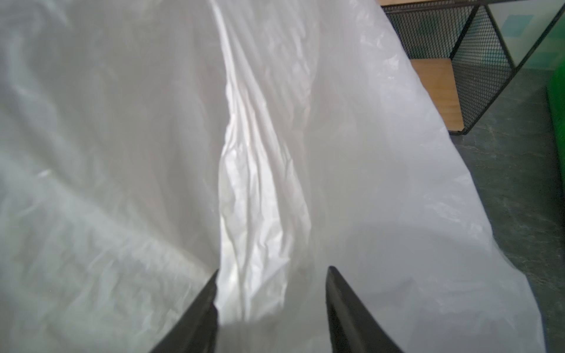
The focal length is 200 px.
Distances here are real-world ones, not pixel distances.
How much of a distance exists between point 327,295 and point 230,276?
45mm

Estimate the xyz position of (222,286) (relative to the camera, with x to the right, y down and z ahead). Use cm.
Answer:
(-2.3, 4.6, 8.3)

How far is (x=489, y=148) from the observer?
26.4 centimetres

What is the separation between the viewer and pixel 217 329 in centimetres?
7.8

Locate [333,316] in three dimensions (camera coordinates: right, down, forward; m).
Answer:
(0.023, 0.057, 0.081)

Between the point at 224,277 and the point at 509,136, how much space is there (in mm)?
392

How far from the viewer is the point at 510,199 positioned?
0.229 meters

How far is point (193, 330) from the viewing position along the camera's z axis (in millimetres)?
61

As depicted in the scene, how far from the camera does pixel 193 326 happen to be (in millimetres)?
62

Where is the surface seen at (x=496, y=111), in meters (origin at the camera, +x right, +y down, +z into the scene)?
(0.321, -0.078, 0.289)

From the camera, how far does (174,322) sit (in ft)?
0.413

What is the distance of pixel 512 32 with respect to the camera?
0.325m

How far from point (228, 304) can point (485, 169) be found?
33.7 cm

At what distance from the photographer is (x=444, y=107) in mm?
294

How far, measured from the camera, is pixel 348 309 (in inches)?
2.68
